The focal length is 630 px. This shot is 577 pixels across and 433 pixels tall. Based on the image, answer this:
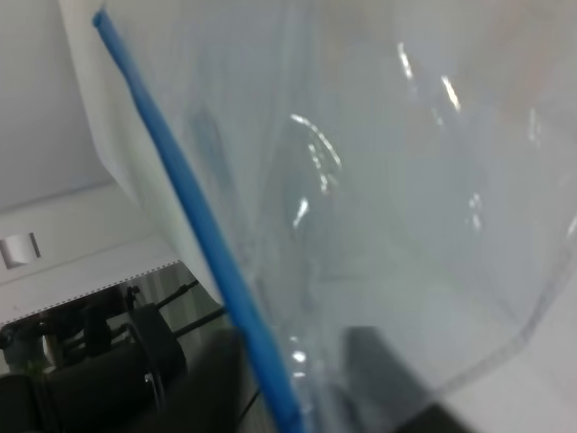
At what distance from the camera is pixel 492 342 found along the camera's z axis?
23.5 centimetres

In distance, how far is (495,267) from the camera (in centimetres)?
22.5

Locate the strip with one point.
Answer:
(199, 230)

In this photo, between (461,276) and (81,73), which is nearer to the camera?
(461,276)

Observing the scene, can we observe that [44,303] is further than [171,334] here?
Yes

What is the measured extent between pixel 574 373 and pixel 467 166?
2.98 inches

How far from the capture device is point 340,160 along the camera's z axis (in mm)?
297

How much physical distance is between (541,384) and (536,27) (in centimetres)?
11.6

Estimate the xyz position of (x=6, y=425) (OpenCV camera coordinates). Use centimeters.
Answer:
(-23.9, 17.7, 53.5)

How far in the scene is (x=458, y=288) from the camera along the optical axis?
245 millimetres

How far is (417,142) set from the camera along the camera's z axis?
0.817ft

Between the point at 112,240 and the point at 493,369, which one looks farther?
the point at 112,240

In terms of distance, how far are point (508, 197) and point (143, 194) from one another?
0.51 metres

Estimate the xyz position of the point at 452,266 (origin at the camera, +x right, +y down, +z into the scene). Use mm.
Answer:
(63, 19, 245)

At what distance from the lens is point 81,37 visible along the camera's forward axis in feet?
2.32

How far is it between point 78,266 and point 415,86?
1.47 meters

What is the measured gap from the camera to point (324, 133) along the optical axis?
304mm

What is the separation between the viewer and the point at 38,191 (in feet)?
3.10
